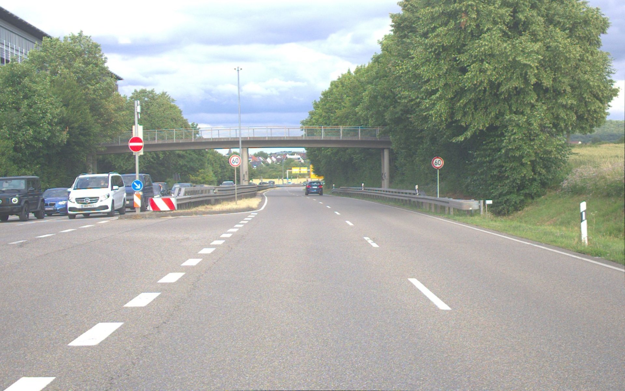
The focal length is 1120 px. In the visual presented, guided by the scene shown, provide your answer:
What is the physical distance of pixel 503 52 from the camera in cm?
4630

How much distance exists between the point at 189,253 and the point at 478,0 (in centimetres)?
2727

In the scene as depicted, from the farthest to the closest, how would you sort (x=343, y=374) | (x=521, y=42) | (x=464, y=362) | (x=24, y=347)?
(x=521, y=42), (x=24, y=347), (x=464, y=362), (x=343, y=374)

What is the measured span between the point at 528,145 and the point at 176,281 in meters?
31.8

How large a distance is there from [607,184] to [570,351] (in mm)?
30954

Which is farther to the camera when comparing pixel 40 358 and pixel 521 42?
pixel 521 42

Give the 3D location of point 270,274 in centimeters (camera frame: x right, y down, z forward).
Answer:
(-62, 130, 1756)

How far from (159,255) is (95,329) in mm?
10239

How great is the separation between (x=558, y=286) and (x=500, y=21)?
106ft

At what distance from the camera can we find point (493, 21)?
46.7 metres

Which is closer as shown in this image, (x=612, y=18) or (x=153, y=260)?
(x=153, y=260)

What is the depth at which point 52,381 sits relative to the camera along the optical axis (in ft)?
27.2

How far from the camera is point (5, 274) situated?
17776 millimetres

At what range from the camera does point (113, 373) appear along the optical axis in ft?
28.7

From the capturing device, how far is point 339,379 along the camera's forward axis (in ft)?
27.7

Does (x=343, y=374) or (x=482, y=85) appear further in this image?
(x=482, y=85)

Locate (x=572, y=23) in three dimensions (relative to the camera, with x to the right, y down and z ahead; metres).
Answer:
(11.33, -7.21, 48.26)

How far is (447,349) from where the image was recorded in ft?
32.8

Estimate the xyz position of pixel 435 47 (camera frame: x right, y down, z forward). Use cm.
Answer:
(538, -615, 4786)

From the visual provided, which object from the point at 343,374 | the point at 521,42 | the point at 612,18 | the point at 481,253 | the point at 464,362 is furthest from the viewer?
the point at 612,18

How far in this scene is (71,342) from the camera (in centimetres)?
1025

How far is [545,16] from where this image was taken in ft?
158

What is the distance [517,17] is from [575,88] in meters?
3.84
